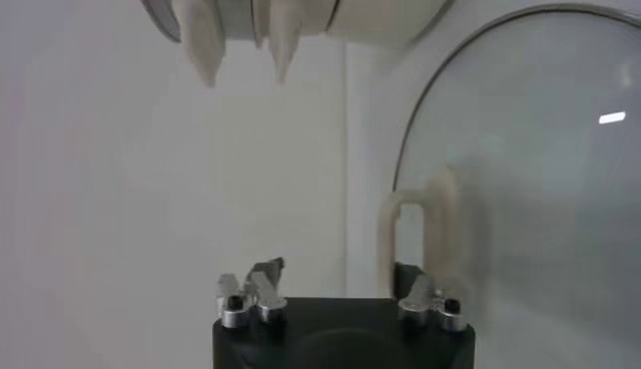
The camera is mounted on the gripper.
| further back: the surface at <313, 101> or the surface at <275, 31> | the surface at <313, 101> |
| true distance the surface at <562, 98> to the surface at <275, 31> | 18.5 cm |
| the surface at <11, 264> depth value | 50.9 cm |
